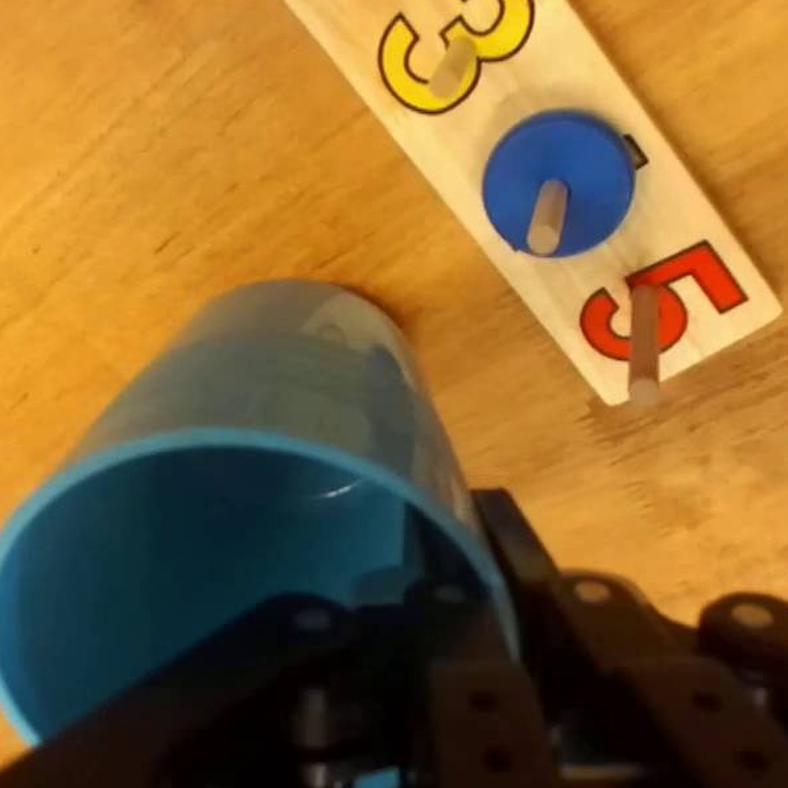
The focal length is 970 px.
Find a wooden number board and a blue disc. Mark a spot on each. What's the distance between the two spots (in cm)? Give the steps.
Wooden number board: at (668, 217), depth ≈ 25.3 cm
Blue disc: at (561, 181), depth ≈ 24.4 cm
Gap across the image ≈ 3.1 cm
Depth gap = 25.3 - 24.4 = 0.9 cm
Straight-line distance = √(gap across the image² + depth gap²) = √(3.1² + 0.9²) = 3.2 cm
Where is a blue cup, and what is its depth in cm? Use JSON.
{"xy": [272, 386], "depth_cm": 14.0}
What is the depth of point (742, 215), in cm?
25.7
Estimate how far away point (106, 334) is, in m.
0.337
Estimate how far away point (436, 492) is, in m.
0.132
